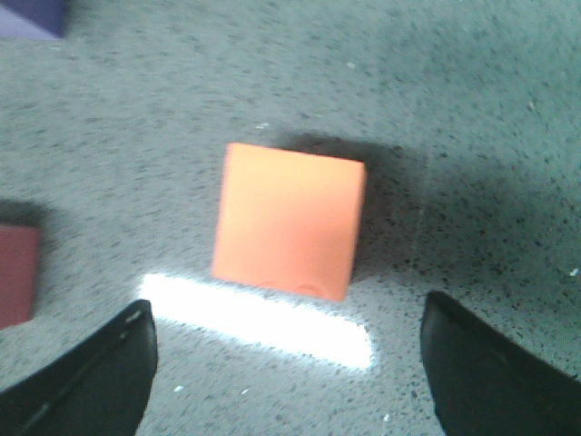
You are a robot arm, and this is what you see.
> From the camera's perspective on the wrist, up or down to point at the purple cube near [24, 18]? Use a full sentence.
To face the purple cube near [24, 18] head-on, the arm should shift in its camera frame up.
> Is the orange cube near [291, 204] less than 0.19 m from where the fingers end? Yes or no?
Yes.
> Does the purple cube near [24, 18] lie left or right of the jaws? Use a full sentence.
Relative to the end effector, the purple cube near [24, 18] falls on the left.
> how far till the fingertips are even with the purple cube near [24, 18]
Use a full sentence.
The forward offset of the purple cube near [24, 18] from the gripper's fingertips along the gripper's axis is 0.168 m.
